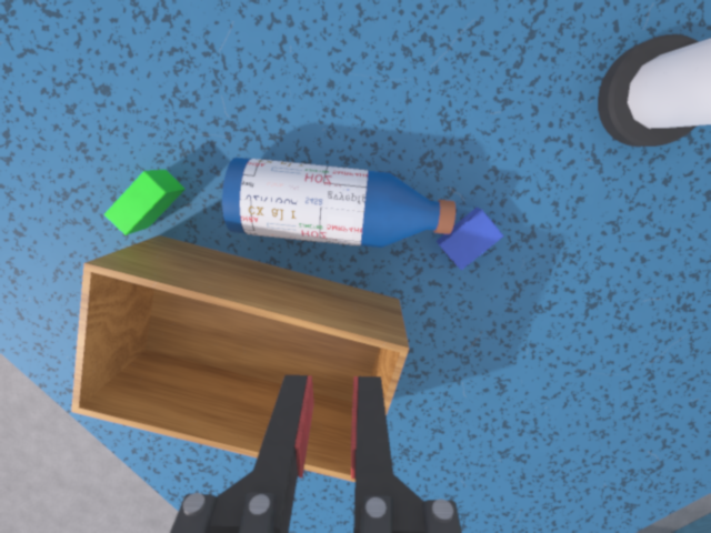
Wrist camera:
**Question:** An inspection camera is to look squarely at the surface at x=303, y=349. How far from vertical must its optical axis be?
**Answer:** Roughly 0 degrees.

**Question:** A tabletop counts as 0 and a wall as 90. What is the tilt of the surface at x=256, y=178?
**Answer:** Roughly 36 degrees.

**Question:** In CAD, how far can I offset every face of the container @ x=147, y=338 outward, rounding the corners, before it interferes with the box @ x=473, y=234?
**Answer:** Roughly 3 in.

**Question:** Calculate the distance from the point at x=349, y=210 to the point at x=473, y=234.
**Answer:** Roughly 5 in.

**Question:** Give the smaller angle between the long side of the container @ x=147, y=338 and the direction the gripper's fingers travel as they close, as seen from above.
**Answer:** Roughly 15 degrees.

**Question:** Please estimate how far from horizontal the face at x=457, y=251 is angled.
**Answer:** Roughly 0 degrees.

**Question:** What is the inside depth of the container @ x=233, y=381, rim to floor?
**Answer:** Roughly 4 in.

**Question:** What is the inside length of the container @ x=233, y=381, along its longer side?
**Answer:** Roughly 10 in.

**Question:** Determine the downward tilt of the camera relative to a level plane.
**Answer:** Roughly 74 degrees.

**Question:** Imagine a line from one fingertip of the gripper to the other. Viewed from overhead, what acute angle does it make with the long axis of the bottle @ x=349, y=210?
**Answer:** Roughly 5 degrees.

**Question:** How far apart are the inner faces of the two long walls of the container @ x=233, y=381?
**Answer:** Roughly 5 in.

